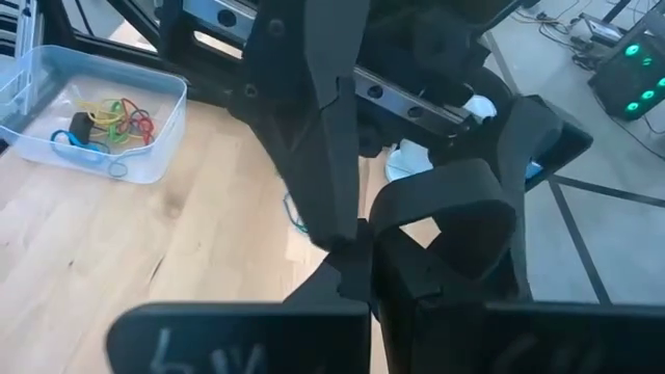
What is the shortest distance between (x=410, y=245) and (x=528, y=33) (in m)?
4.160

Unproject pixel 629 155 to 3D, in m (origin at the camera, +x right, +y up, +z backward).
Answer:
(2.244, 0.226, -2.513)

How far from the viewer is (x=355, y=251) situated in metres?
0.082

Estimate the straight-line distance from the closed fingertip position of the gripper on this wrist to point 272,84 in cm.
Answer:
6.1

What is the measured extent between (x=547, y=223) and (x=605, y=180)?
0.789 meters

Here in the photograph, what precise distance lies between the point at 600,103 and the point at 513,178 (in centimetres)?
364.8

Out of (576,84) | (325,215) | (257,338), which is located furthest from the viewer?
(576,84)

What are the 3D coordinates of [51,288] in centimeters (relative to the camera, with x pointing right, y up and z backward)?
(-29.3, -10.8, -35.1)

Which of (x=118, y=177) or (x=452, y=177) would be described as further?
(x=118, y=177)

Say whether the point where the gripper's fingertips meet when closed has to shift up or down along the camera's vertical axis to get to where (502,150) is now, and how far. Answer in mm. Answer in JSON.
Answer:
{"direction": "up", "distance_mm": 32}

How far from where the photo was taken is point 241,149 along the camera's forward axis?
1.717 feet

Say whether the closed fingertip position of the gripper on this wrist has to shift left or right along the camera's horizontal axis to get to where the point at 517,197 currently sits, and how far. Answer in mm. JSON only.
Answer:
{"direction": "right", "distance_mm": 53}

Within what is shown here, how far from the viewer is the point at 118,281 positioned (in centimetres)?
37.1

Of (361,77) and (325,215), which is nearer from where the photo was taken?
(325,215)

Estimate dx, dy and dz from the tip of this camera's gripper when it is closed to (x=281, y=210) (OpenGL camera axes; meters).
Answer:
(-0.081, -0.017, -0.369)

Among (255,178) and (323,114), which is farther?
(255,178)

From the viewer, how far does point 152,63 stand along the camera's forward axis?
562 mm

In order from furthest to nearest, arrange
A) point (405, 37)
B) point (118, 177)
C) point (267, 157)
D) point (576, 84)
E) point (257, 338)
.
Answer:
point (576, 84), point (267, 157), point (118, 177), point (405, 37), point (257, 338)

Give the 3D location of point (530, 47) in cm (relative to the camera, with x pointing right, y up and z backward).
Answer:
(191.9, 132.8, -321.6)

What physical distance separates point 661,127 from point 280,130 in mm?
3995

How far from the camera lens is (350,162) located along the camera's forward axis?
0.299 ft

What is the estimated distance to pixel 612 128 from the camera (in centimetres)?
270.2

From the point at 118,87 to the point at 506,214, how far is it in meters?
0.581

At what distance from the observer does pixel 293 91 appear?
108 mm

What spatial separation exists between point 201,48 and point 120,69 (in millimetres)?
463

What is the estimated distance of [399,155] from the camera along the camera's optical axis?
57.4 centimetres

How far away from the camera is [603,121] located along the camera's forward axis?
2.721 metres
